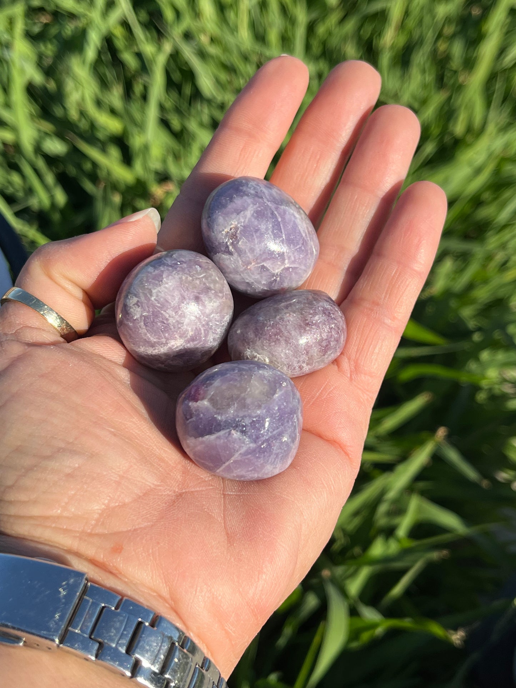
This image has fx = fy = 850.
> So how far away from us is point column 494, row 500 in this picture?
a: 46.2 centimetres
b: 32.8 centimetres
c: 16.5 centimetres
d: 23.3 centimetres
b: 32.8 centimetres
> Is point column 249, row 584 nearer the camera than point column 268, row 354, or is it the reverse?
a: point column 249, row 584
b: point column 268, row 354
a: point column 249, row 584
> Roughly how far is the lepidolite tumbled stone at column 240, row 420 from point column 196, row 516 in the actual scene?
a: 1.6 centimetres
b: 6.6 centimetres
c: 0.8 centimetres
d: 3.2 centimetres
d: 3.2 centimetres
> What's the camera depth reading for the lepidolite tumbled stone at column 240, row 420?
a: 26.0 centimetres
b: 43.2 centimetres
a: 26.0 centimetres
